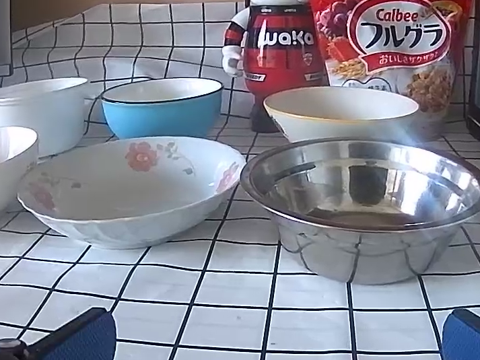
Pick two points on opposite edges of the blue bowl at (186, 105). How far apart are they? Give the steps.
True size ≈ 12.6 cm
Edge pixels: (103, 108), (220, 106)
Apparent size = √((220 − 103)² + (108 − 106)²) = 117 px
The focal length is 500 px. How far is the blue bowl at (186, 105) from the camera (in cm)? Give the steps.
Distance from the camera = focal length × true size ÷ apparent size = 500 × 12.6 ÷ 117 = 53.8 cm
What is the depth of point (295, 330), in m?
0.273
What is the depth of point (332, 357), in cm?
25.0
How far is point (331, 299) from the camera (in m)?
0.300
